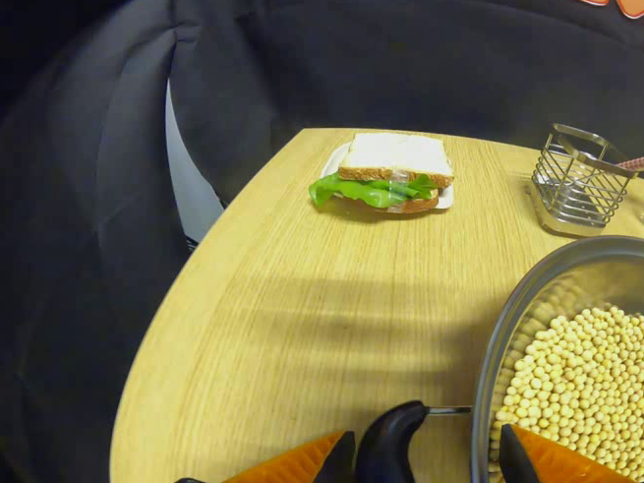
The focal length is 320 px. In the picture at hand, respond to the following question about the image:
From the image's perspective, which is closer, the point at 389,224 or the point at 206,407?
the point at 206,407

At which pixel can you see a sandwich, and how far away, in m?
(387, 178), 0.258 m

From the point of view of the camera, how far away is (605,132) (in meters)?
0.357

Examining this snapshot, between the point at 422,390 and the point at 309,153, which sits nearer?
the point at 422,390

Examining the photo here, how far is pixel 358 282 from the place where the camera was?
0.221 m

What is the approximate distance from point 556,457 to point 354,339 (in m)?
0.138

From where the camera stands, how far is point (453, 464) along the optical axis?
11.1 cm

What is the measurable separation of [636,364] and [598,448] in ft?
0.257

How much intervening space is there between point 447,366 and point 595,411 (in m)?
0.102

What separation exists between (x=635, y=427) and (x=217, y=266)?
0.336 m

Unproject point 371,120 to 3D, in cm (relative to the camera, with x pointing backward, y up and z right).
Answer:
(-53.4, 25.4, 7.3)

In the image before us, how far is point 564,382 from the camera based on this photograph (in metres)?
0.122

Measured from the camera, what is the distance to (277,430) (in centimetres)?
14.4

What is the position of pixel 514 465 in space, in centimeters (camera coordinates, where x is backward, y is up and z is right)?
(-7.3, -9.9, 6.8)

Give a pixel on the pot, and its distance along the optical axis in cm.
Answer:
(629, 395), 9.8 cm

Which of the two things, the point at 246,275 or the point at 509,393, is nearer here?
the point at 509,393

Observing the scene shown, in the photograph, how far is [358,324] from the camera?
193 mm

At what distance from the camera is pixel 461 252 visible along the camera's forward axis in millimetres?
233

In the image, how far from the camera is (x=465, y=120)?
18.78 inches
